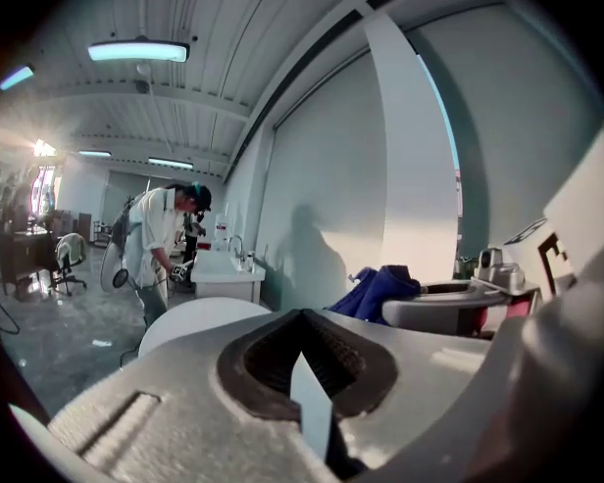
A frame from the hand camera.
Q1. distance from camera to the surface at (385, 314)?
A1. About 10.8 centimetres.

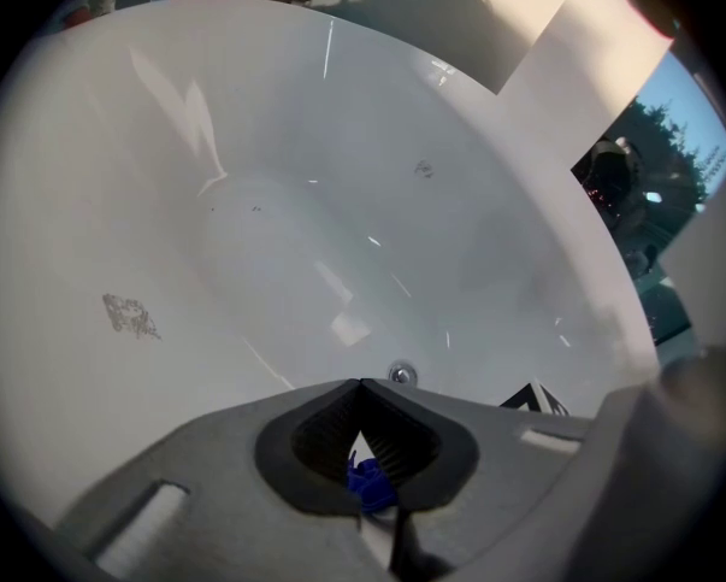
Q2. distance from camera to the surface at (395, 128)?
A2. About 32.7 centimetres.

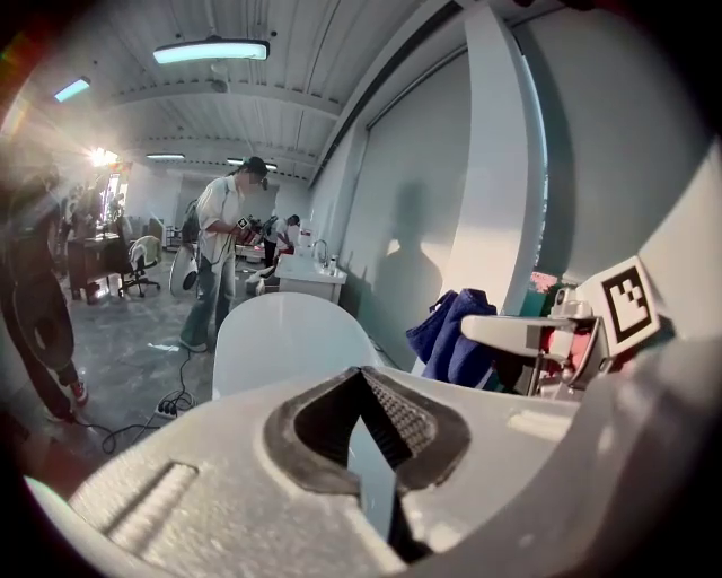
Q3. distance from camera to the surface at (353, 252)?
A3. About 159.8 centimetres.

